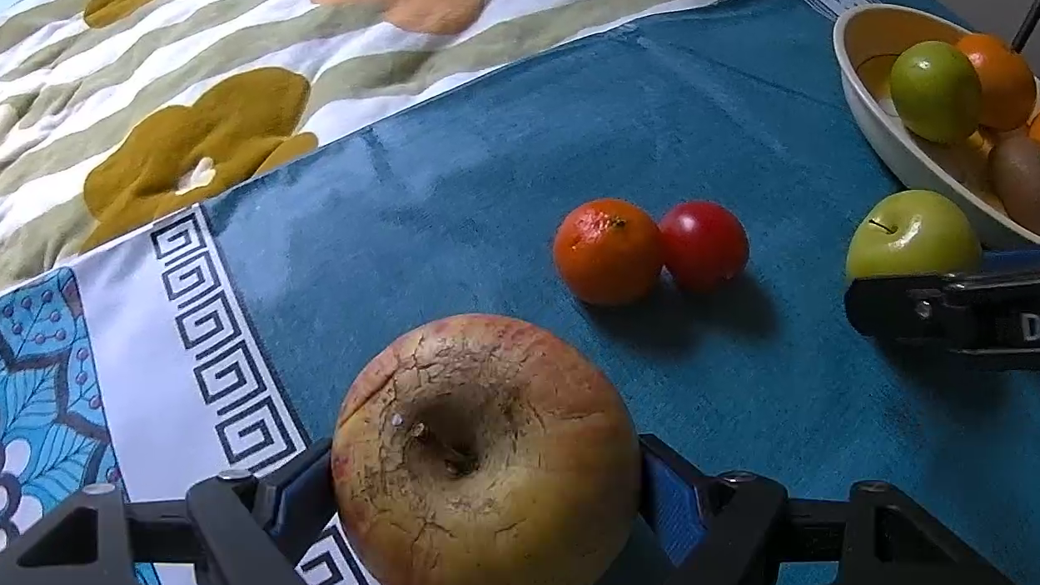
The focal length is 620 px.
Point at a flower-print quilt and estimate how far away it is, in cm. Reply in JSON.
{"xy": [266, 62], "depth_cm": 60.1}
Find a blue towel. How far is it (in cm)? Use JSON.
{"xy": [664, 164], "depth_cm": 24.9}
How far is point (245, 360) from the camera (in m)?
0.201
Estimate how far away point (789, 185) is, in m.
0.243
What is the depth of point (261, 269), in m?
0.223
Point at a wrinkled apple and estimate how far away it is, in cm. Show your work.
Location: (486, 471)
Edge pixels: (330, 467), (640, 467)
Size in pixels = 640 - 330 = 310 px
Actual size ~ 6.3 cm
Depth = focal length * actual size / size in pixels = 620 * 6.3 / 310 = 12.6 cm
